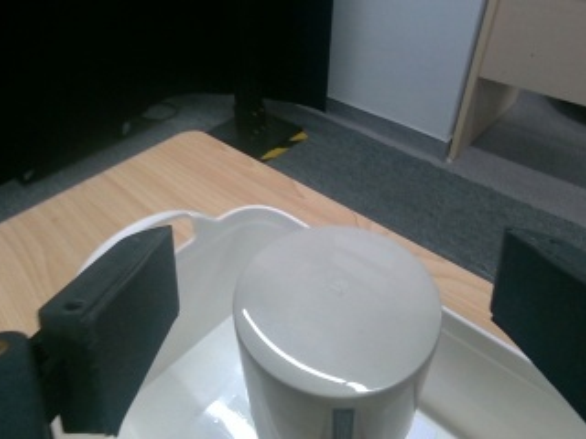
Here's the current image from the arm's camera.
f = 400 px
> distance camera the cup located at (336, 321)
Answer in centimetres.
About 10.2 centimetres
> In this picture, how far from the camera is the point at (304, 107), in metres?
About 1.802 metres
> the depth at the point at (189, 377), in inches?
About 11.2 inches
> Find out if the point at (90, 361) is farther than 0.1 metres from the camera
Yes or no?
No
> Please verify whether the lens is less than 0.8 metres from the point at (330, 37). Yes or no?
No
